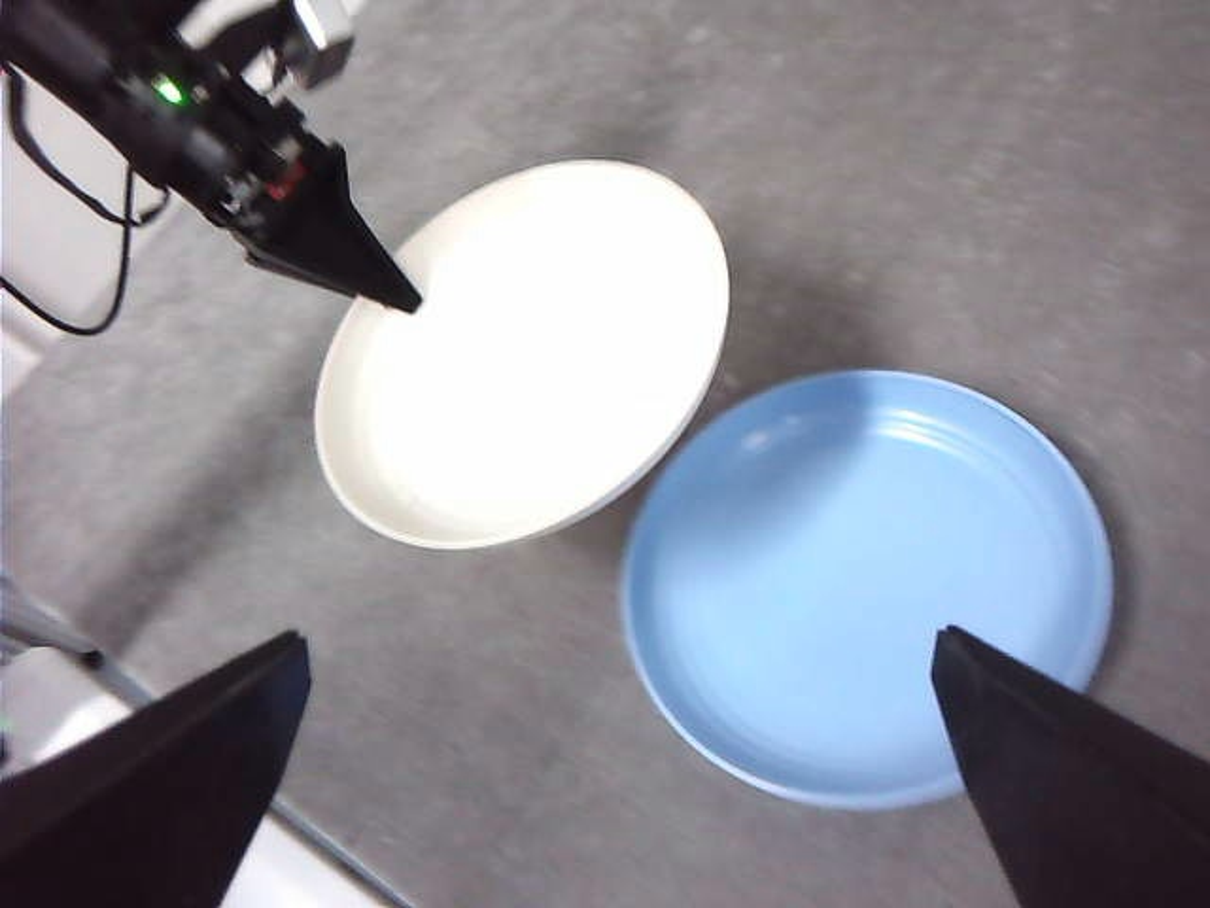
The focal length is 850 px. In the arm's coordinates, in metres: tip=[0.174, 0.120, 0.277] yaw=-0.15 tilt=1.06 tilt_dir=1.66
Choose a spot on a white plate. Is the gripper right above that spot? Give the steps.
White plate: at (494, 415)
Spot straight below the gripper: below the picture
Gap right in the picture ≈ -0.126 m
Gap up in the picture ≈ 0.195 m
Picture right, in the arm's axes = (cos(yaw), sin(yaw)) = (cos(-0.15), sin(-0.15)) = (0.989, -0.149)
Picture up, in the arm's axes = (-sin(yaw), cos(yaw)) = (0.149, 0.989)
Move = gap right × picture right + gap up × picture up = -0.126 × (0.989, -0.149) + 0.195 × (0.149, 0.989) = (-0.096, 0.212) m
New position = tip + move = (0.174, 0.120) + (-0.096, 0.212) = (0.078, 0.332) m
Length of the move = √((-0.096)² + 0.212²) = 0.233 m
Lined up (within 0.02 m)? 0.233 ≥ 0.02, so no
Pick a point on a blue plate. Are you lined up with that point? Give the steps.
Blue plate: at (855, 511)
Spot straight below the gripper: below the picture
Gap right in the picture ≈ 0.017 m
Gap up in the picture ≈ 0.164 m
Picture right, in the arm's axes = (cos(yaw), sin(yaw)) = (cos(-0.15), sin(-0.15)) = (0.989, -0.149)
Picture up, in the arm's axes = (-sin(yaw), cos(yaw)) = (0.149, 0.989)
Move = gap right × picture right + gap up × picture up = 0.017 × (0.989, -0.149) + 0.164 × (0.149, 0.989) = (0.041, 0.160) m
New position = tip + move = (0.174, 0.120) + (0.041, 0.160) = (0.215, 0.280) m
Length of the move = √(0.041² + 0.160²) = 0.165 m
Lined up (within 0.02 m)? 0.165 ≥ 0.02, so no
